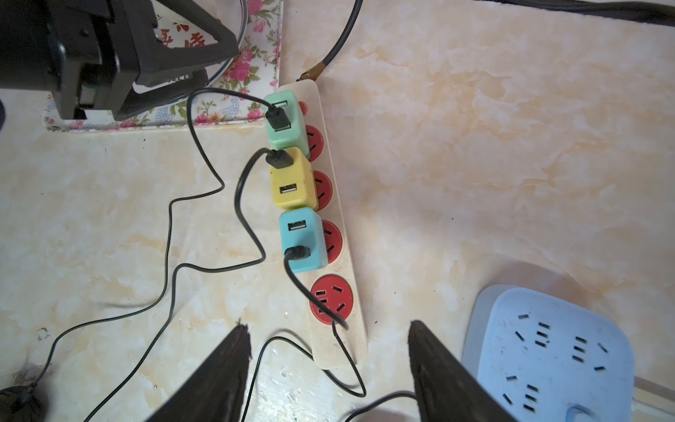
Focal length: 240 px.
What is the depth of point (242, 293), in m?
0.24
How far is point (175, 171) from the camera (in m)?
0.27
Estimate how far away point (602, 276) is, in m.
0.21
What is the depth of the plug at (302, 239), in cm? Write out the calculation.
True span ≈ 4.0 cm
Opposite edges: (297, 209), (307, 270)
Span in pixels = sqrt((307 - 297)^2 + (270 - 209)^2) = 62 px
Depth = focal length * true span / span in pixels = 240 * 4.0 / 62 = 15.5 cm
